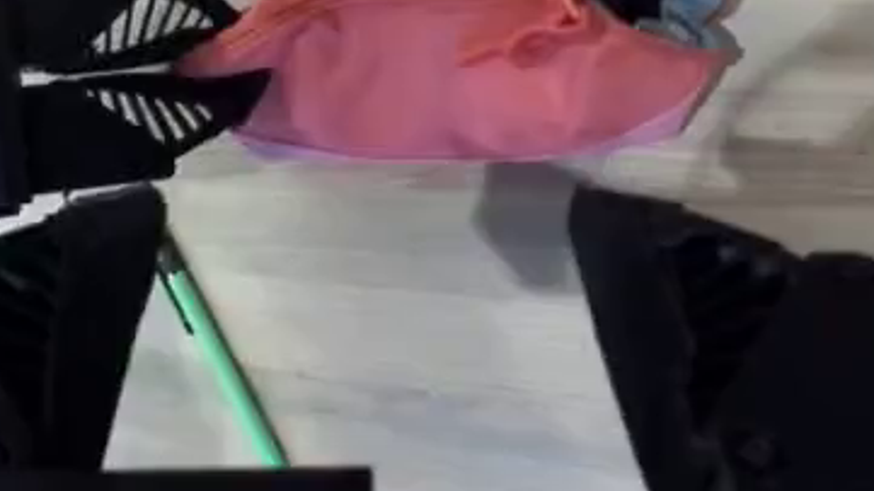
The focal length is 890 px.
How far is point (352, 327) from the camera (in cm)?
42.2
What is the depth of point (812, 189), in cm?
33.1
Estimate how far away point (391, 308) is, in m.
0.412
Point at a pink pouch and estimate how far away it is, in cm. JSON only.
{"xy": [490, 35], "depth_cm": 31.3}
